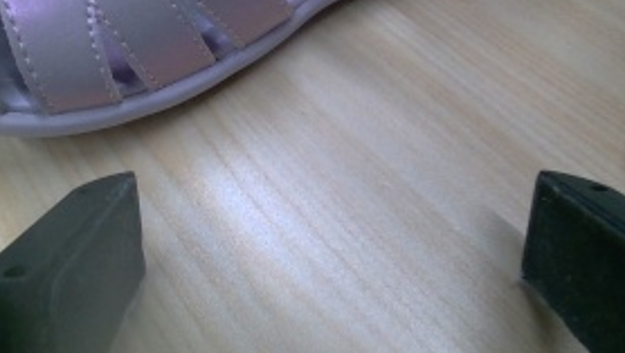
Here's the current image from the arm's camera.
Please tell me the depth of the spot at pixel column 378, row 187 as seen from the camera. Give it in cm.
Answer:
around 11.1cm
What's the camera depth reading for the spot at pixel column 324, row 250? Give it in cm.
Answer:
around 10.4cm
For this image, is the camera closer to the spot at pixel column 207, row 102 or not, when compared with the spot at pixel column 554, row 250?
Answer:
no
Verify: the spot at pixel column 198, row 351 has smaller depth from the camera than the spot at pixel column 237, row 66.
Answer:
yes
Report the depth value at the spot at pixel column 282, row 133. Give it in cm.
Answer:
around 11.8cm
